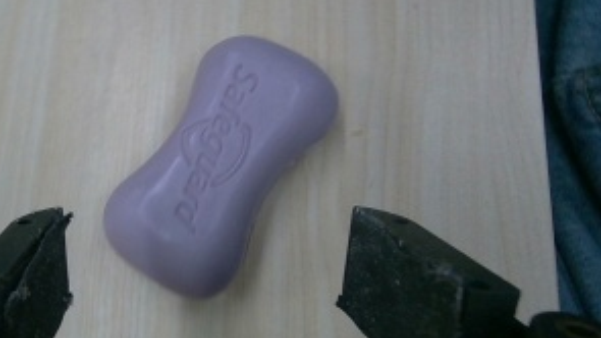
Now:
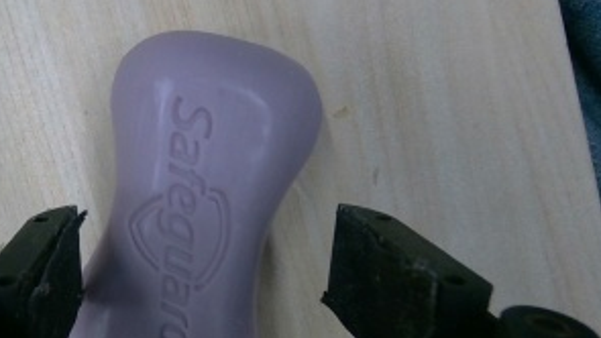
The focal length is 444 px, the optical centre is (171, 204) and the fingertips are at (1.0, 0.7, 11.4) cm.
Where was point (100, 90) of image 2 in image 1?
[192, 71]
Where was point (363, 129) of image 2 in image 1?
[370, 148]
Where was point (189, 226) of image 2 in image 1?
[220, 144]
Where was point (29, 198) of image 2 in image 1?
[118, 127]
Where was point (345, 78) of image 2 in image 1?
[365, 108]
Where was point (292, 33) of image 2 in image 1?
[335, 71]
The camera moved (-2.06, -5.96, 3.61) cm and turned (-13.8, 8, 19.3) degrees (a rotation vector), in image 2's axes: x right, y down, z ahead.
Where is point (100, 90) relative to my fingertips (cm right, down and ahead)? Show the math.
Match in image 1: (192, 71)
Lens distortion: small
Corrected for the turn = (192, 71) rotated by (13.8, -8, -19.3) degrees = (59, -46)
Shift in y = -46 - 90 = -136 px
Pixels from centre = -46 - 204 = -250 px
Depth = (focal length · move down - pixels from centre · move ahead) / shift = (444 · (-5.96) - (-250) · 3.61) / (-136) = (-2646.24 - (-902.5)) / (-136) = -1743.74 / (-136) = 12.8 cm
Right of the camera = (x - centre x) · depth / focal length = (100 - 171) · 12.8 / 444 = -2.0 cm
Down from the camera = (y - centre y) · depth / focal length = (90 - 204) · 12.8 / 444 = -3.3 cm
From the fingertips = (right, down, depth) - fingertips = (-2.0, -3.3, 12.8) - (1.0, 0.7, 11.4) = (-3.0, -4.0, 1.4) cm
Would the fingertips close on that exact spot? no
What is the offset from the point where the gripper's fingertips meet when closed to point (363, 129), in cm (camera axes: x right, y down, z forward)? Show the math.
Match in image 1: (370, 148)
Lens distortion: small
Corrected for the turn = (370, 148) rotated by (13.8, -8, -19.3) degrees = (264, -15)
Shift in y = -15 - 129 = -144 px
Pixels from centre = -15 - 204 = -219 px
Depth = (focal length · move down - pixels from centre · move ahead) / shift = (444 · (-5.96) - (-219) · 3.61) / (-144) = (-2646.24 - (-790.59)) / (-144) = -1855.65 / (-144) = 12.9 cm
Right of the camera = (x - centre x) · depth / focal length = (363 - 171) · 12.9 / 444 = 5.6 cm
Down from the camera = (y - centre y) · depth / focal length = (129 - 204) · 12.9 / 444 = -2.2 cm
From the fingertips = (right, down, depth) - fingertips = (5.6, -2.2, 12.9) - (1.0, 0.7, 11.4) = (4.6, -2.9, 1.5) cm
Would the fingertips close on that exact spot? no
